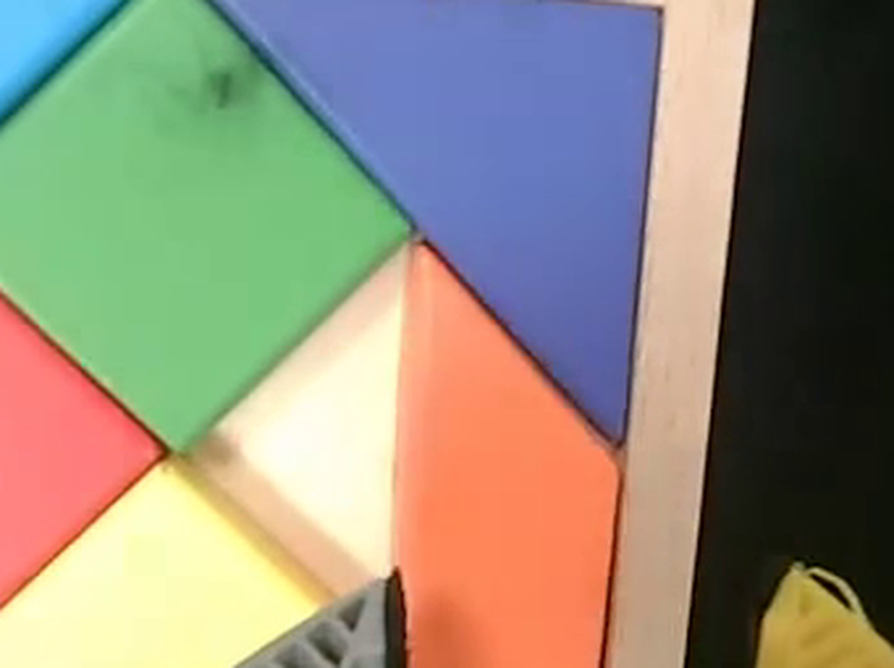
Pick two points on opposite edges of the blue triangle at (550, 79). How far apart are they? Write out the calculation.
Real size ≈ 3.3 cm
Opposite edges: (404, 210), (633, 6)
Apparent size = √((633 − 404)² + (210 − 6)²) = 307 px
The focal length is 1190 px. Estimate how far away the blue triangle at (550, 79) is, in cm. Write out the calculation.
Depth = focal length × real size ÷ apparent size = 1190 × 3.3 ÷ 307 = 12.8 cm
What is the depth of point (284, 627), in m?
0.136
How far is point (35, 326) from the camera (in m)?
0.124
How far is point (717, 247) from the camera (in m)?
0.138
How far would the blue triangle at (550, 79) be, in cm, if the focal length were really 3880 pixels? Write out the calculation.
Depth = focal length × real size ÷ apparent size = 3880 × 3.3 ÷ 307 = 41.7 cm
